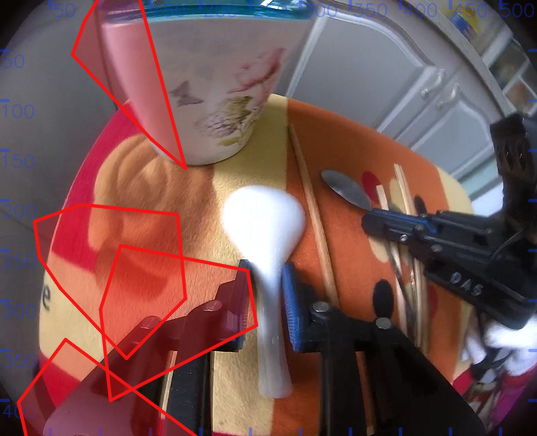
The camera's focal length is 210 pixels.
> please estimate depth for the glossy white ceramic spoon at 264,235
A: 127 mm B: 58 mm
A: 127 mm
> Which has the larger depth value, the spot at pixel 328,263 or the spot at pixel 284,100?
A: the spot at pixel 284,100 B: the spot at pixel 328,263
A: the spot at pixel 284,100
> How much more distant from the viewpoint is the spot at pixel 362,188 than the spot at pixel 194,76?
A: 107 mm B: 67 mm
A: 107 mm
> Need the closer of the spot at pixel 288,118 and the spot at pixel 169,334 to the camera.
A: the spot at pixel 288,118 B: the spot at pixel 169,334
B: the spot at pixel 169,334
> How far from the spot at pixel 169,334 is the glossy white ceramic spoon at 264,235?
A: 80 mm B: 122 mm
A: 80 mm
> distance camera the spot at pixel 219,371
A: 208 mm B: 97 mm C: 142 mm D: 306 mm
B: 97 mm
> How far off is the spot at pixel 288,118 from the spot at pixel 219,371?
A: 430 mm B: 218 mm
B: 218 mm
